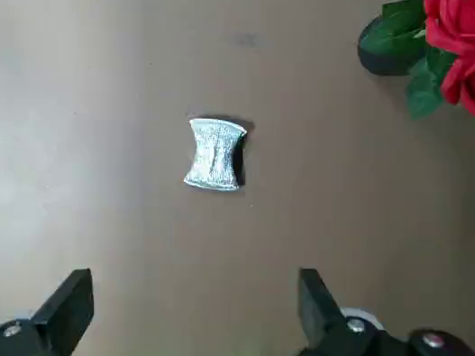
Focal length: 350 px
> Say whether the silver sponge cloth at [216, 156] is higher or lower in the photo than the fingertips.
The silver sponge cloth at [216, 156] is higher in the photo.
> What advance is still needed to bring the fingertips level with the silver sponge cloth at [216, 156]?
I'd say 43.5 centimeters.
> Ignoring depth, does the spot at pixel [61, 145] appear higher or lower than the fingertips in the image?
The spot at pixel [61, 145] is higher in the image.
